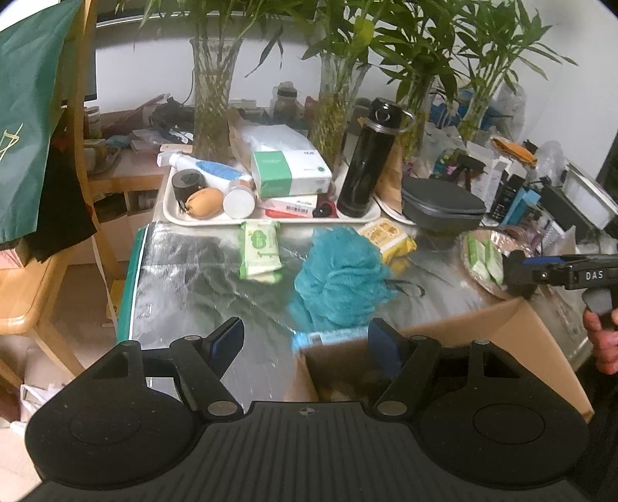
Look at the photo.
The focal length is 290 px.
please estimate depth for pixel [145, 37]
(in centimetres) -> approx. 66.6 cm
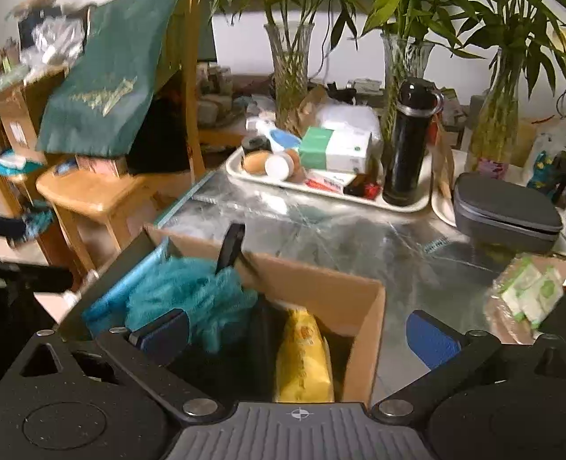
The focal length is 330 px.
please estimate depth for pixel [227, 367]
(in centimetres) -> approx. 23.4 cm
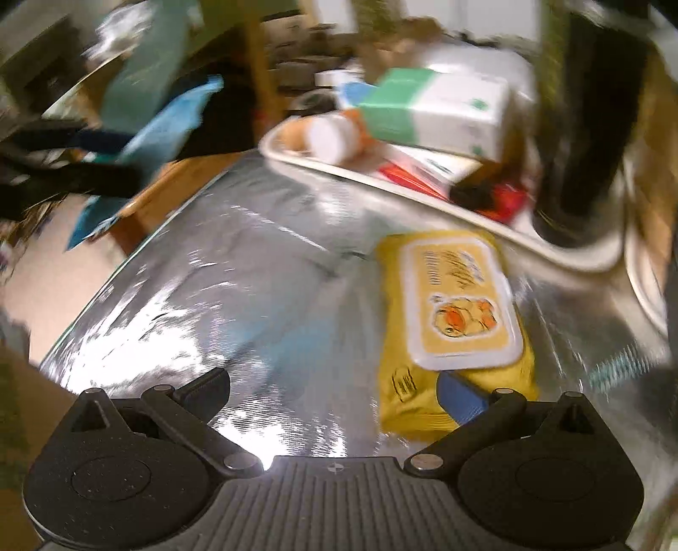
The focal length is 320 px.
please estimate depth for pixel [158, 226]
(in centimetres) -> approx. 37.0 cm
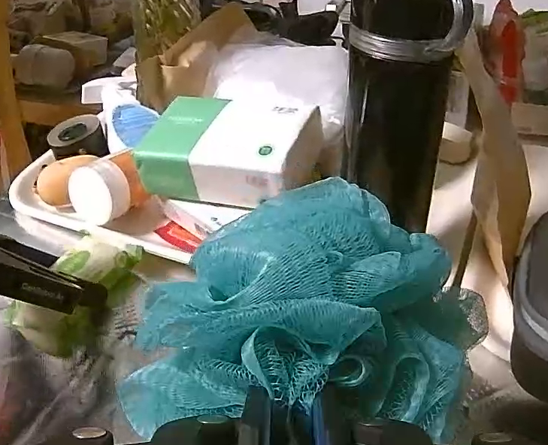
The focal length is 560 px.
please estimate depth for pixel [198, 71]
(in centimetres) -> approx. 54.9 cm
